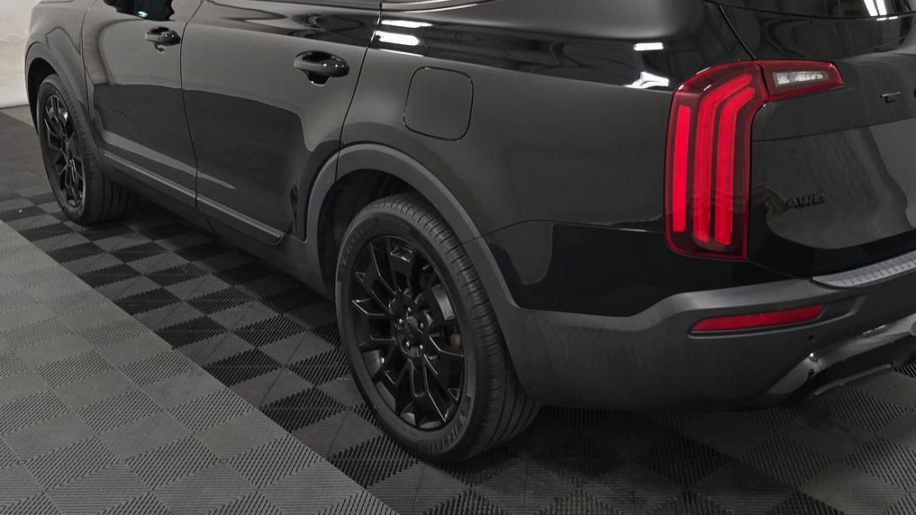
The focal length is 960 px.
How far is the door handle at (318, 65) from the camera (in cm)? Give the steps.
Edges: (295, 58), (347, 74)
Actual span ≈ 14.7 cm
Span in the image = √((347 − 295)² + (74 − 58)²) = 54 px
Distance = focal length × actual span ÷ span in the image = 960 × 14.7 ÷ 54 = 261.3 cm
